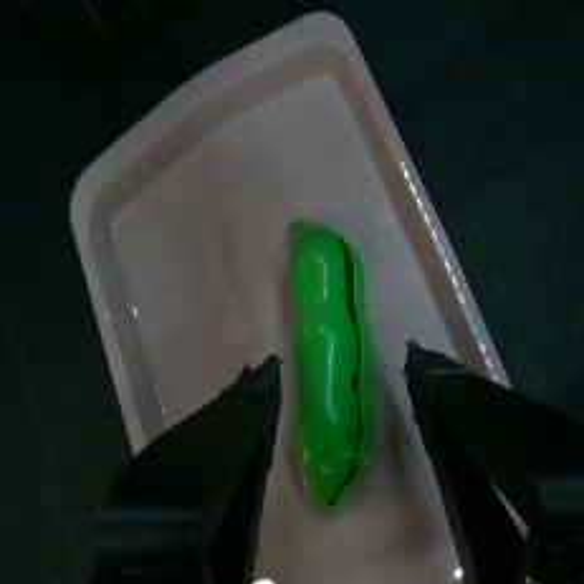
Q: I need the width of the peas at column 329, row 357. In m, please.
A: roughly 0.030 m
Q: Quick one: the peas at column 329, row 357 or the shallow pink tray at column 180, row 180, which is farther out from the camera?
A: Looks like the shallow pink tray.
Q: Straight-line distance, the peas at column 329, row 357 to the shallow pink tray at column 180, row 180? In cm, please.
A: It comes to 11.8 cm.
